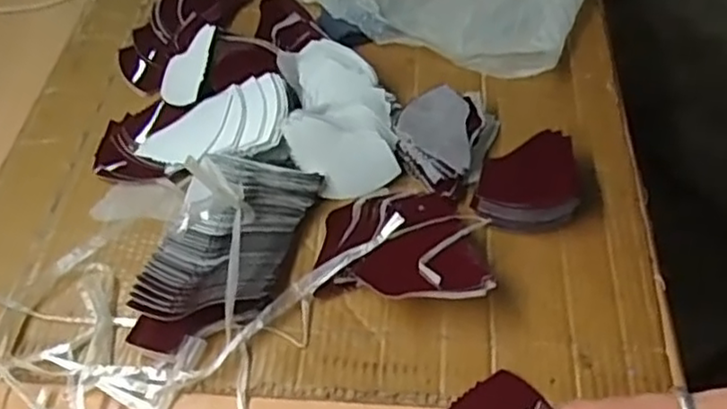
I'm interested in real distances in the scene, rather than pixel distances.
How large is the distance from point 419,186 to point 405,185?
0.017 meters

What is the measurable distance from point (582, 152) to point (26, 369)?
518 millimetres

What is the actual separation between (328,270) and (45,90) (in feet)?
1.306

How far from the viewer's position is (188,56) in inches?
27.48

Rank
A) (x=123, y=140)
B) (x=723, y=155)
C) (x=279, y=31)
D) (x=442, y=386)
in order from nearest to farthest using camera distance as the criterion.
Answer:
(x=442, y=386)
(x=123, y=140)
(x=279, y=31)
(x=723, y=155)

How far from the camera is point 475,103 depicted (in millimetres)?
678

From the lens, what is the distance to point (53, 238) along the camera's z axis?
619 mm

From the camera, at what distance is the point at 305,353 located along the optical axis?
543 mm

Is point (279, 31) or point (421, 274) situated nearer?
point (421, 274)

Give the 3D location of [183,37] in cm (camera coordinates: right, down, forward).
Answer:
(-19.7, -18.3, 75.7)

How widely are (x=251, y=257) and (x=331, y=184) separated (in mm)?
113

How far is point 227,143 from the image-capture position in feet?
2.057

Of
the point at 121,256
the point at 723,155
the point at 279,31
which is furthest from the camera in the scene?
the point at 723,155

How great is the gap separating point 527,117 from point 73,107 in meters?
0.472

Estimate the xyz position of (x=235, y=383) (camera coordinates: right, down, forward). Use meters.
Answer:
(-0.099, 0.139, 0.535)

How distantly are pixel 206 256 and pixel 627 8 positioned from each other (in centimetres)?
122.6

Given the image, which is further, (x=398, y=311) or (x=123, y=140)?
(x=123, y=140)

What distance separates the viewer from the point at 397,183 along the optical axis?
25.25 inches

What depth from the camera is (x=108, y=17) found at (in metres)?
0.804

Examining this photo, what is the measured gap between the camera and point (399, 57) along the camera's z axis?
0.766 m

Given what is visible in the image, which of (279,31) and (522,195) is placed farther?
(279,31)

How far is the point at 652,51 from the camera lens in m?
1.481

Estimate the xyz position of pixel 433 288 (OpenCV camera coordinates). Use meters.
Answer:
(0.054, 0.065, 0.539)
